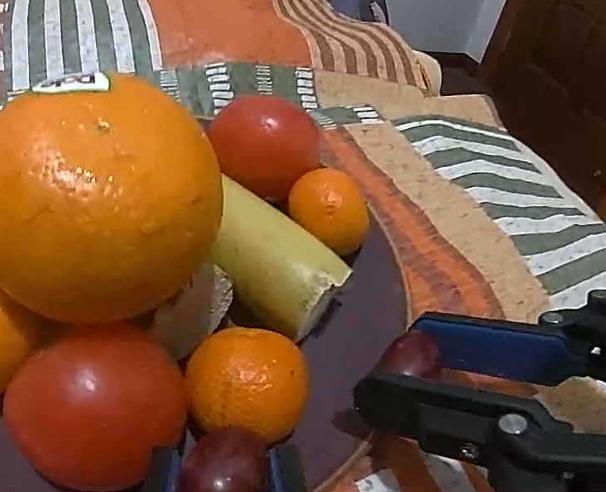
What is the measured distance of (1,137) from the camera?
0.098 m

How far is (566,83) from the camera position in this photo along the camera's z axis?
1.716m

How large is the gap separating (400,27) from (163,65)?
5.468ft

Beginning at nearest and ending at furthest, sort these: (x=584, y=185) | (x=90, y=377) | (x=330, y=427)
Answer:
(x=90, y=377) → (x=330, y=427) → (x=584, y=185)

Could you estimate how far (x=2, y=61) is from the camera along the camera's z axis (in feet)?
0.944

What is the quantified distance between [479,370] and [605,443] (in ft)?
0.208

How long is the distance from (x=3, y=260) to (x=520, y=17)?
2.166 metres

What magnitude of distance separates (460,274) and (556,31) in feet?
6.379

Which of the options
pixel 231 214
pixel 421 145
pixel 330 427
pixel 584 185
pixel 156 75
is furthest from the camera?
pixel 584 185

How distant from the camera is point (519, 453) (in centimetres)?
9.5

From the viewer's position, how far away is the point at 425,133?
0.991 feet

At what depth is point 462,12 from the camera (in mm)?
1880

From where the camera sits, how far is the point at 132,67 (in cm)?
31.9

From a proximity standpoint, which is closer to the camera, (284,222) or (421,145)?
(284,222)

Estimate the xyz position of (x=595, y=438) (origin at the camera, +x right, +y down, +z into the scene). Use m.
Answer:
(0.065, 0.038, 0.092)

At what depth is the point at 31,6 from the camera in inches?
12.56

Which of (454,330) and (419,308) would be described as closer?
(454,330)

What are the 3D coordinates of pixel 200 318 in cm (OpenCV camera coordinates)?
(-3.3, 2.3, 15.9)

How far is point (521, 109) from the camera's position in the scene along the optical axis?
1.924 metres

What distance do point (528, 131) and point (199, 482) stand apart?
83.37 inches

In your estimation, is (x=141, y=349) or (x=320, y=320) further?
(x=320, y=320)

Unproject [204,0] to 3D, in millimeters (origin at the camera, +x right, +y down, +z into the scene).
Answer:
(-71, -201, 372)
